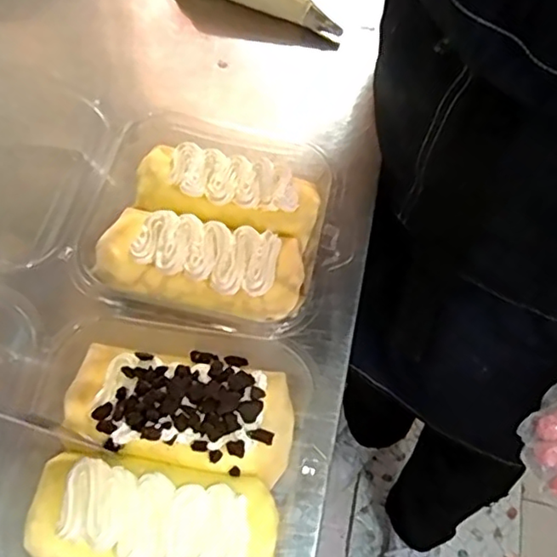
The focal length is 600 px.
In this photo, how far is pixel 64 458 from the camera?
28.6 centimetres

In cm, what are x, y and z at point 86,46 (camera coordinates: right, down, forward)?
(-14.9, -17.7, 46.3)

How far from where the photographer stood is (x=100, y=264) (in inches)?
13.11

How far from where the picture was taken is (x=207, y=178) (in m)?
0.36

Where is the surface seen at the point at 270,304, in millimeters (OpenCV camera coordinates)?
(-5, 15, 335)

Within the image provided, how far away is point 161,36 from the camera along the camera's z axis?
479mm

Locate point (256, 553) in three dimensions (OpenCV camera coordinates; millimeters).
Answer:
(-10, 124, 266)

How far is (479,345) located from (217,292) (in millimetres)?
246

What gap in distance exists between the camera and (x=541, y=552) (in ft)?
3.41

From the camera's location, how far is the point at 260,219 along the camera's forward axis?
35.5 cm

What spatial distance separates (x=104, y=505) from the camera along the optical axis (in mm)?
264

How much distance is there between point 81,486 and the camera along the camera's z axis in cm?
26.8

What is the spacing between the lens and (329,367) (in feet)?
1.16
